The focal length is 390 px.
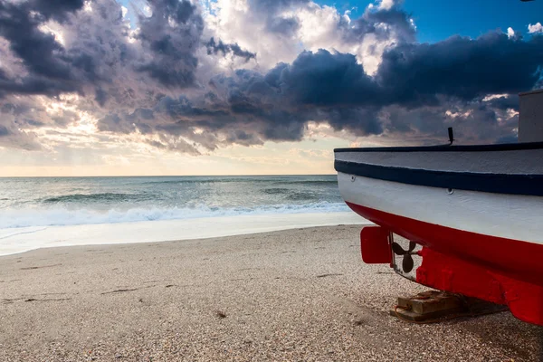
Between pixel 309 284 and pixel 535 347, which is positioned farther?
pixel 309 284

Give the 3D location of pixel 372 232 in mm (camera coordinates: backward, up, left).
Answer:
(-3902, -515, -1017)

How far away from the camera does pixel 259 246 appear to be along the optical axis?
333 inches

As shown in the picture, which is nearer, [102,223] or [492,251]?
[492,251]

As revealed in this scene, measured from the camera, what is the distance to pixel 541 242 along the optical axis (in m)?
2.09

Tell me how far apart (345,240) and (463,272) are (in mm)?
6047

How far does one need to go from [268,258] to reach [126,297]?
284 cm

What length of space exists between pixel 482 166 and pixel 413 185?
523 mm

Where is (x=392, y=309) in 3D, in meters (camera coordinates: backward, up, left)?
(-3.76, -1.25, -1.17)

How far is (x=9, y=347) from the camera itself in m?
3.24

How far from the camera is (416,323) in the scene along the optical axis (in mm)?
3486

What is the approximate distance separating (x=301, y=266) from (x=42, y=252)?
6427 millimetres

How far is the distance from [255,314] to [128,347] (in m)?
1.23

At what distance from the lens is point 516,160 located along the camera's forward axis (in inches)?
85.6

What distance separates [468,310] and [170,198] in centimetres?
3442

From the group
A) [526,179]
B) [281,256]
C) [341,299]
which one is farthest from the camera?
[281,256]

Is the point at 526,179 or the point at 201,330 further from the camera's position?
the point at 201,330

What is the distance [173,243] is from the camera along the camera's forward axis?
9.61 m

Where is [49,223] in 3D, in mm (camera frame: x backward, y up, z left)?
(-16078, -1748, 9227)

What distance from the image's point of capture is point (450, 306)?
11.8 feet

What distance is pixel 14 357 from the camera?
3035mm

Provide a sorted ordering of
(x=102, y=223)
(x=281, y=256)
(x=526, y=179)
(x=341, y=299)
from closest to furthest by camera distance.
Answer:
1. (x=526, y=179)
2. (x=341, y=299)
3. (x=281, y=256)
4. (x=102, y=223)

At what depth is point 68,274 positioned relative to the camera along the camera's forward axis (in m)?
6.25
